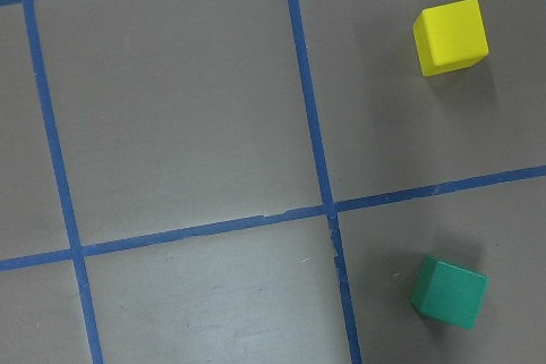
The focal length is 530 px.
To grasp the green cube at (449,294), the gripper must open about 2.3 inches.
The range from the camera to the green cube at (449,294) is 17.8 inches.
